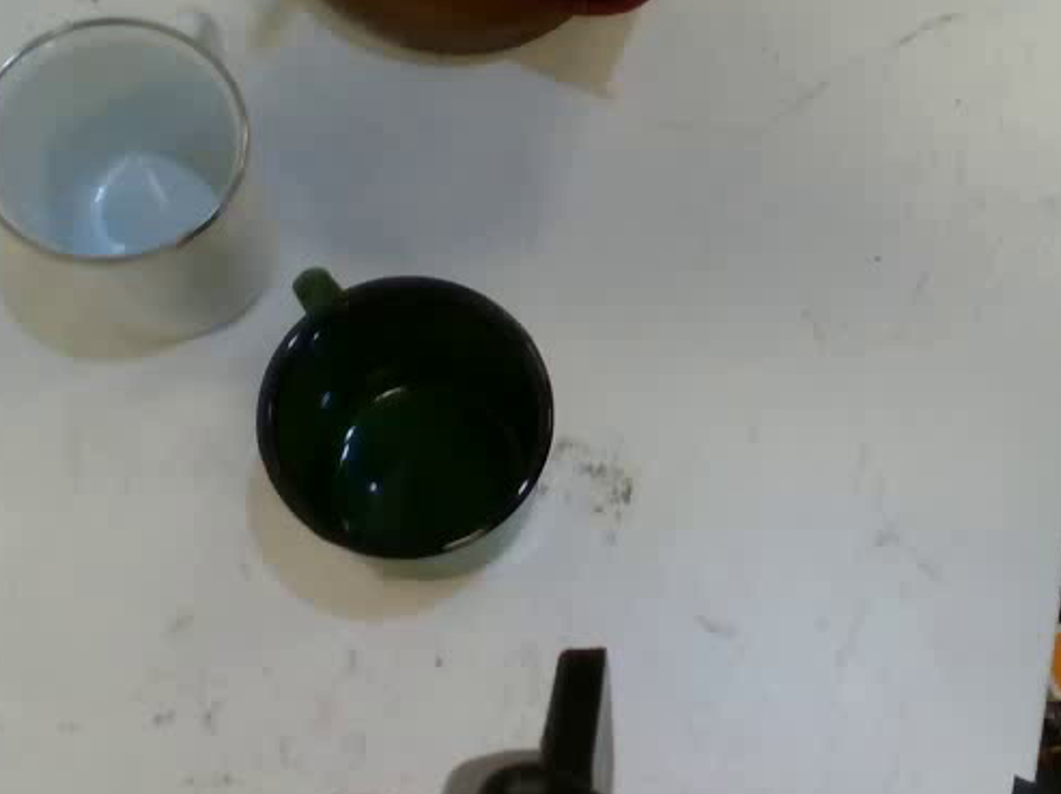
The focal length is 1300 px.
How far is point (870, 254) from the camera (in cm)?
52.4
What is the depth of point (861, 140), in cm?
53.4
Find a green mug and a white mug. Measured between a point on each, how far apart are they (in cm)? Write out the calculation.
Green mug: pixel (409, 418), depth ≈ 48.9 cm
White mug: pixel (112, 158), depth ≈ 49.7 cm
Difference in the image plane ≈ 15.0 cm
Depth difference = 49.7 - 48.9 = 0.8 cm
Total distance = sqrt(difference in the image plane^2 + depth difference^2) = sqrt(15.0^2 + 0.8^2) = 15.0 cm
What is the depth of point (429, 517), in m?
0.482
